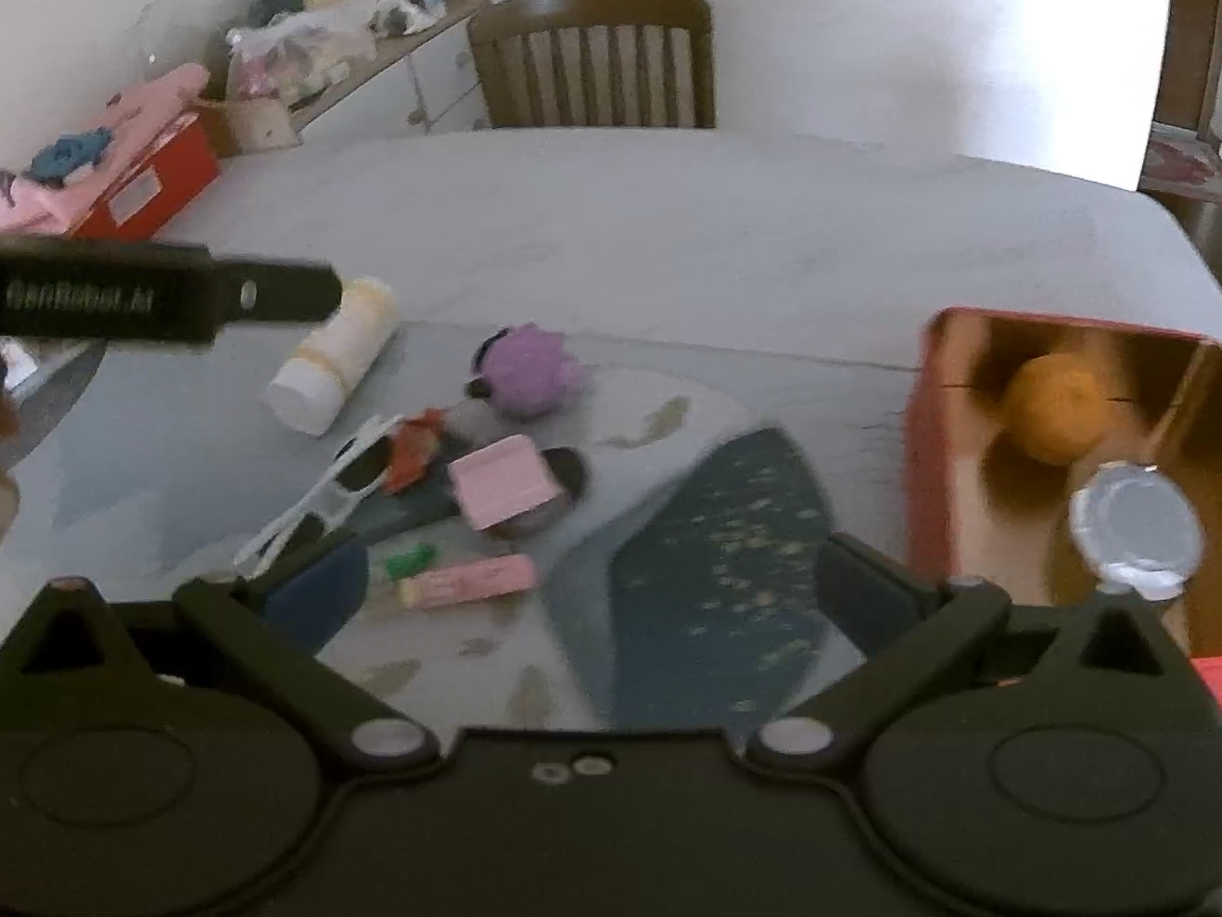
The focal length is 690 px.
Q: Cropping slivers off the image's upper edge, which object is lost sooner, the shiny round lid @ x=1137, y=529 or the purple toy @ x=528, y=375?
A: The purple toy.
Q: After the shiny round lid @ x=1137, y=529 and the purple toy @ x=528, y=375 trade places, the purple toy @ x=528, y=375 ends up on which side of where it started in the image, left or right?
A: Right.
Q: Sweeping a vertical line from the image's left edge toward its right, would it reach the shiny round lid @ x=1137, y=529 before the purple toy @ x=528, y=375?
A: No.
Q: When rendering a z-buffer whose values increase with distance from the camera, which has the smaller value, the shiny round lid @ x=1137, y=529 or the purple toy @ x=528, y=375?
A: The shiny round lid.
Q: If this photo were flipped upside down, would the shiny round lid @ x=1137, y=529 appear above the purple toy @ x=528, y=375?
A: Yes.
